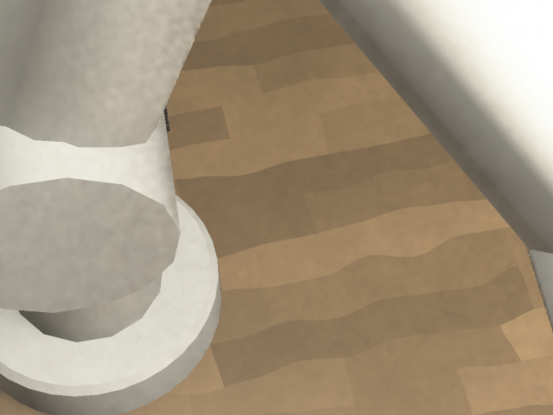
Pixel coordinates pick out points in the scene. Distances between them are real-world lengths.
A straight line from pixel [550, 47] to pixel [87, 297] would be 31 centimeters long.
From the viewpoint of this photo, pixel [550, 47] is 38 centimeters away.
The estimated distance from pixel [107, 136] to pixel [484, 39] is 22 centimeters.
Between pixel [87, 297] and pixel [270, 81], the object deeper in the scene is pixel [270, 81].
Along the camera's viewing axis, pixel [107, 136] is 56 centimeters out.
Of pixel [329, 301] and pixel [484, 39], the more remote from the camera is pixel [329, 301].
